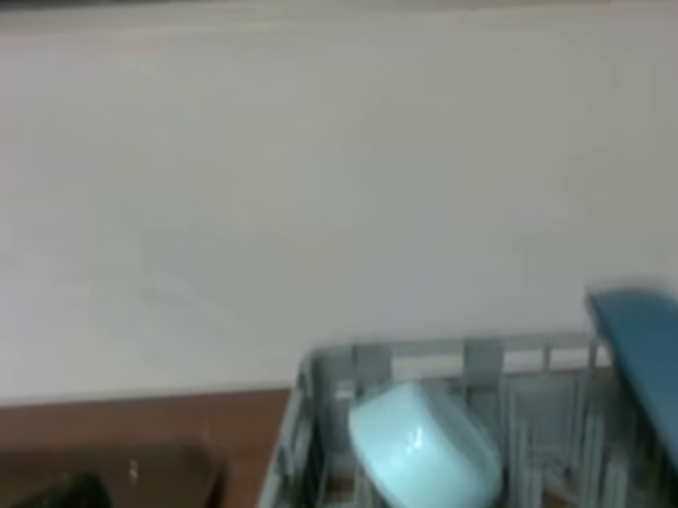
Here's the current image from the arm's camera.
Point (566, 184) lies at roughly 58.4 centimeters from the camera.
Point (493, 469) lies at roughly 41.8 centimeters from the camera.
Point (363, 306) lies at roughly 63.8 centimeters from the camera.
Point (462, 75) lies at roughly 55.9 centimeters from the camera.
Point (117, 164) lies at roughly 60.5 centimeters from the camera.
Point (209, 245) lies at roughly 62.6 centimeters from the camera.
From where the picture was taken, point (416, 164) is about 58.8 centimeters away.
